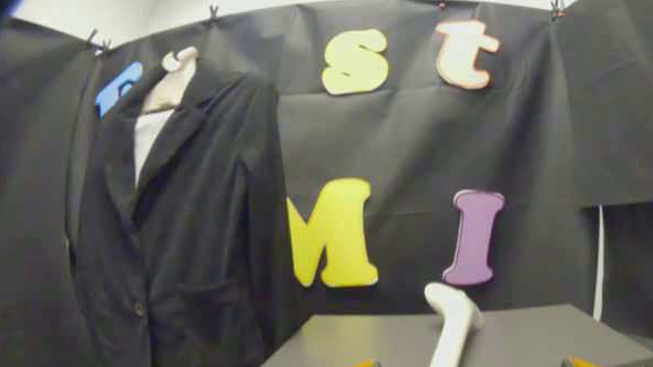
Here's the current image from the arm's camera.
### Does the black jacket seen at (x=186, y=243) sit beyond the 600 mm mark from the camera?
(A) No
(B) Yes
A

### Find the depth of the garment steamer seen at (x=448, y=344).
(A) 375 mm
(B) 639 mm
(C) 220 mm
A

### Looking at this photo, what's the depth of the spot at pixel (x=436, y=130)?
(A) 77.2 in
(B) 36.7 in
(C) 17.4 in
B

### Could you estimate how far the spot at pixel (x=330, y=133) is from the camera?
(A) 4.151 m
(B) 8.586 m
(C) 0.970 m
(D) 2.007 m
C

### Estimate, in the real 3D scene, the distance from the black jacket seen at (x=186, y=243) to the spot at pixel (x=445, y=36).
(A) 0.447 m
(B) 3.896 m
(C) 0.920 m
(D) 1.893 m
C

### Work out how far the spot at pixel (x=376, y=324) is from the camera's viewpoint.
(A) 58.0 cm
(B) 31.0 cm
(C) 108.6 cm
A

